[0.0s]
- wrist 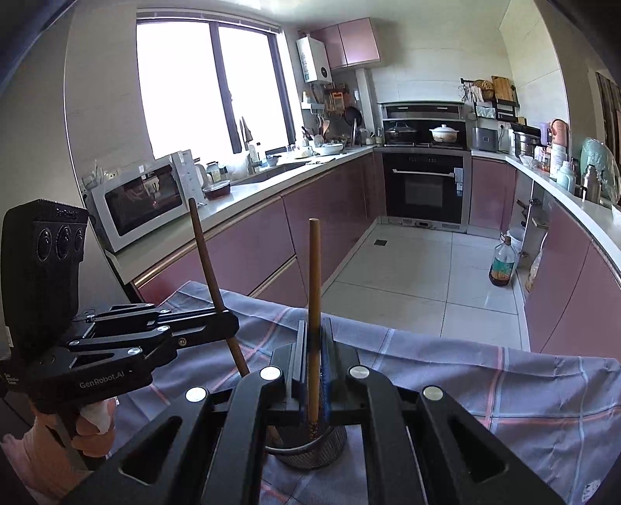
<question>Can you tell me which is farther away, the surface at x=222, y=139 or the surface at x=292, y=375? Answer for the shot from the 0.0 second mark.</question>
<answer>The surface at x=222, y=139</answer>
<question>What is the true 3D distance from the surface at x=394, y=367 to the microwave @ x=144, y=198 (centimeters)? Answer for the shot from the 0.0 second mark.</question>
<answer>89.4 centimetres</answer>
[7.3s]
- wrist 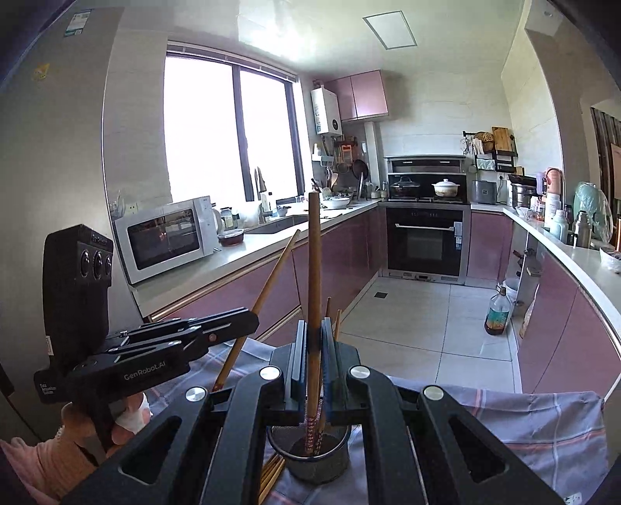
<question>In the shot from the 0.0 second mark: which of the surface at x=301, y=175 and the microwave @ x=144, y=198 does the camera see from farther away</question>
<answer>The surface at x=301, y=175</answer>
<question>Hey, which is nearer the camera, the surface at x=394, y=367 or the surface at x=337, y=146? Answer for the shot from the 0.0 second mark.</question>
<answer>The surface at x=394, y=367</answer>
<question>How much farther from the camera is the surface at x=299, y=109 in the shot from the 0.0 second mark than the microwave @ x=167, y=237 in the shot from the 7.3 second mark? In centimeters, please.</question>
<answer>110.7 centimetres</answer>
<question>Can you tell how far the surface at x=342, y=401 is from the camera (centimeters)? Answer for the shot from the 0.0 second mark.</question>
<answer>6.3 centimetres</answer>
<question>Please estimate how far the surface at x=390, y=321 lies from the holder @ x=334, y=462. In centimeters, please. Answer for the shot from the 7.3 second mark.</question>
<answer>164.6 centimetres</answer>
